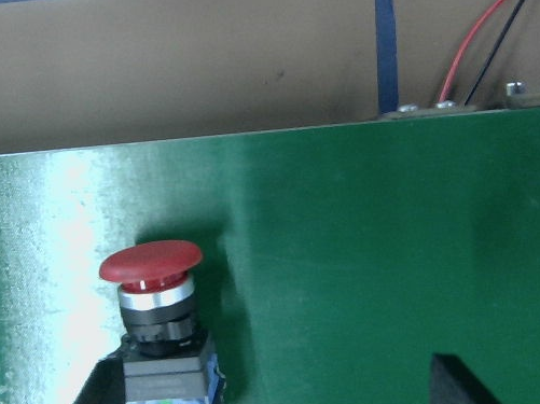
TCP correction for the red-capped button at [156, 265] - Left by 4 centimeters and up by 3 centimeters.
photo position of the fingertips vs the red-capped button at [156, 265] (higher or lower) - Lower.
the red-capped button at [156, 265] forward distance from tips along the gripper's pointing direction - 3 centimeters.
